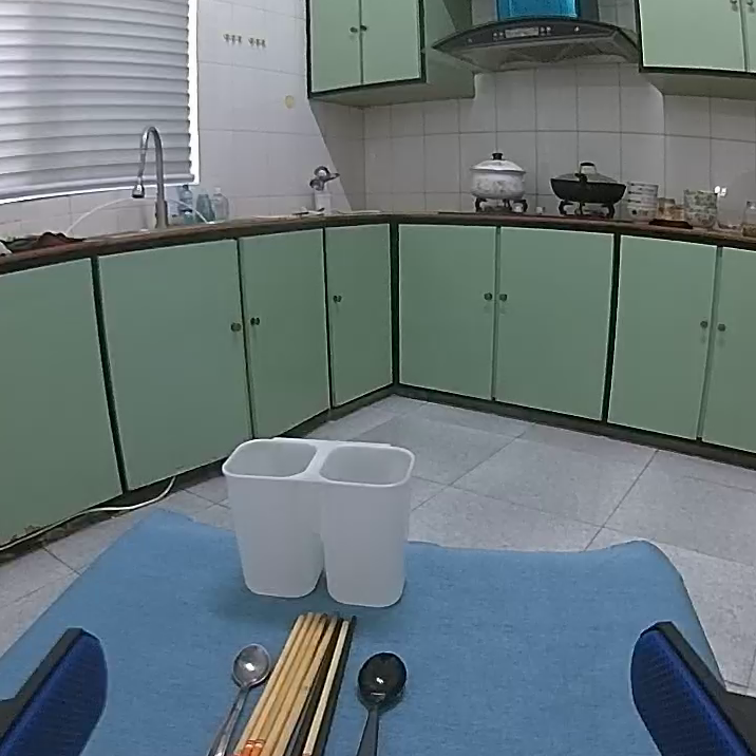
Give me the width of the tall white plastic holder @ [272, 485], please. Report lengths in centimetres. 7.1
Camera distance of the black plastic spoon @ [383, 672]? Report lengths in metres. 0.443
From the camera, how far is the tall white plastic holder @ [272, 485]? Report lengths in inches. 19.9
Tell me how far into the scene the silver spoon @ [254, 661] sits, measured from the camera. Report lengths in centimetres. 46.7
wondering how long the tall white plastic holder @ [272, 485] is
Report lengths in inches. 5.4
